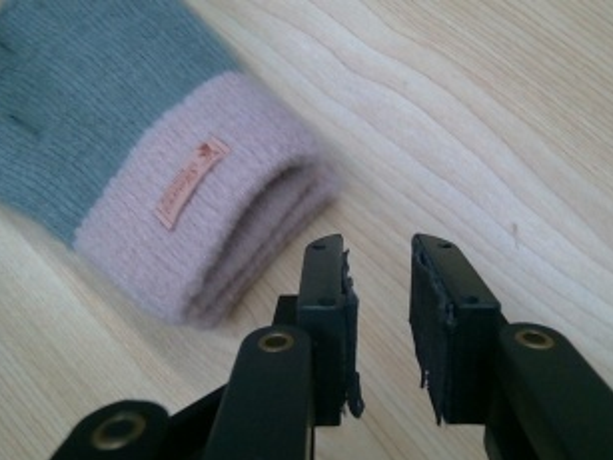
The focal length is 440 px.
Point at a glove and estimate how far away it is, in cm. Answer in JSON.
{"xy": [140, 149], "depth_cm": 15.0}
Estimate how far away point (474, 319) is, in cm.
7.3
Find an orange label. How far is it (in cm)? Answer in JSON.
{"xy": [212, 149], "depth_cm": 13.9}
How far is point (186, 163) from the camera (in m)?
0.140
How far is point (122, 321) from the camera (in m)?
0.167
